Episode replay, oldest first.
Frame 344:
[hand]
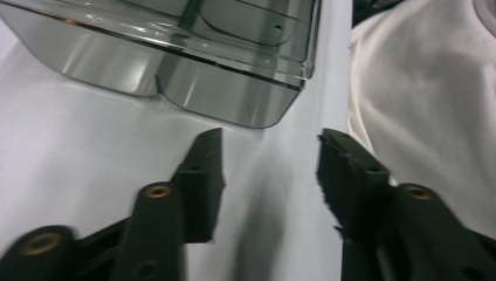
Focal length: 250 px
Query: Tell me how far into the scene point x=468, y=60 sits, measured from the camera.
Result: 16.8cm.
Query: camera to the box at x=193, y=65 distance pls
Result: 10.0cm.
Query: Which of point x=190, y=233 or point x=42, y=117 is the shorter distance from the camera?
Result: Point x=190, y=233.
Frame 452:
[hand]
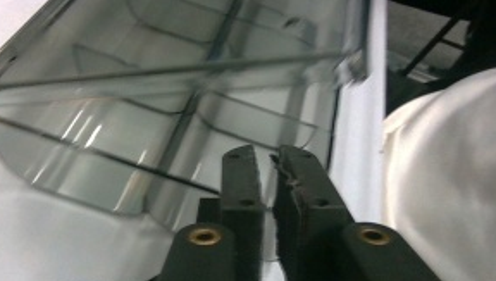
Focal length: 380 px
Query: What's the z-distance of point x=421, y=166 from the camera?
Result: 26.4cm.
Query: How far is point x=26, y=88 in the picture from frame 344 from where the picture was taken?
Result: 12.5cm.
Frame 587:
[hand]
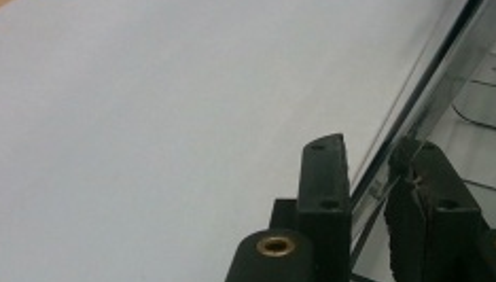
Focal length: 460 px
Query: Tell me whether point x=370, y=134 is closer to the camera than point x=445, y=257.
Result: No.
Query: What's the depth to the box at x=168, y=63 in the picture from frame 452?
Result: 21.4cm.
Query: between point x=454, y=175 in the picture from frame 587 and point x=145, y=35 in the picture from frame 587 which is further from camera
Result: Point x=145, y=35 in the picture from frame 587.
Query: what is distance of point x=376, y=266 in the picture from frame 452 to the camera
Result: 6.3cm.
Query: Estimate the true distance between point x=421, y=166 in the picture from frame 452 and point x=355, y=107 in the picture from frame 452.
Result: 7.7cm.
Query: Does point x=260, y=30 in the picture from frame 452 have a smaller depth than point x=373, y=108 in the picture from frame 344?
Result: No.
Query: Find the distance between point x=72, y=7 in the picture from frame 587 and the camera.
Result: 37.0cm.
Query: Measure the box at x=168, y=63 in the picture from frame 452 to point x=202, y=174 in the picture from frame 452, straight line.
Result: 7.6cm.
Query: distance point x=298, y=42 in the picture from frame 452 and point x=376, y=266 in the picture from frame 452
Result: 20.7cm.
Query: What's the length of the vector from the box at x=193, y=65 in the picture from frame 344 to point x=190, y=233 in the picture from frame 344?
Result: 6.3cm.
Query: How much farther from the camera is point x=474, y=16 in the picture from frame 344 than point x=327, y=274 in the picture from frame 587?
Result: 11.7cm.
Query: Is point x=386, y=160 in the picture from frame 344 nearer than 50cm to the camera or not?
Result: Yes.
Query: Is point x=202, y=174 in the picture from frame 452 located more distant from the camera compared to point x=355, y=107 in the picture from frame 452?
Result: No.
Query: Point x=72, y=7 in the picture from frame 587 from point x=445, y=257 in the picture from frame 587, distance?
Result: 35.8cm.
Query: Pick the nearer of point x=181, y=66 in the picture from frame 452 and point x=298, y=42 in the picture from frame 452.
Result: Point x=181, y=66 in the picture from frame 452.
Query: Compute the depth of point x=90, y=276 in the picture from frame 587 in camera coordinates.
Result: 19.7cm.
